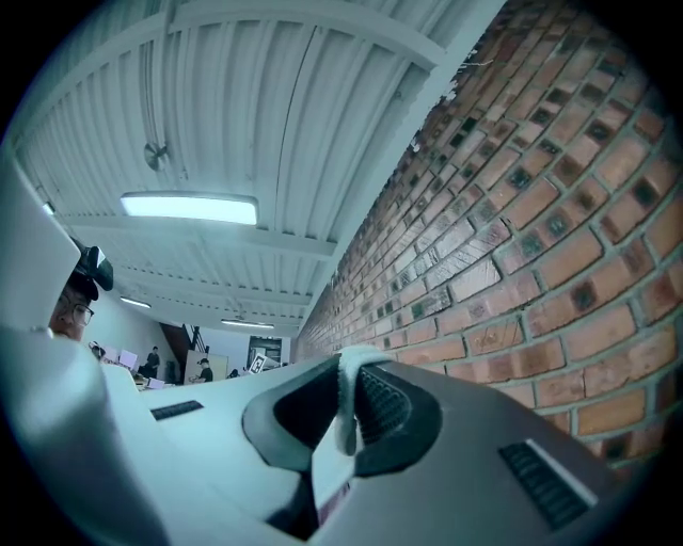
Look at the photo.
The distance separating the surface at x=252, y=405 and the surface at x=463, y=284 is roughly 16 in.
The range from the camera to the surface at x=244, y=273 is 84 in.
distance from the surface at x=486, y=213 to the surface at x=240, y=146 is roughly 54 in
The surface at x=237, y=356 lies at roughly 201 in from the camera.
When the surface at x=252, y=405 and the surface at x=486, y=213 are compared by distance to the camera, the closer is the surface at x=252, y=405.
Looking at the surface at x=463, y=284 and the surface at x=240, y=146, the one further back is the surface at x=240, y=146.
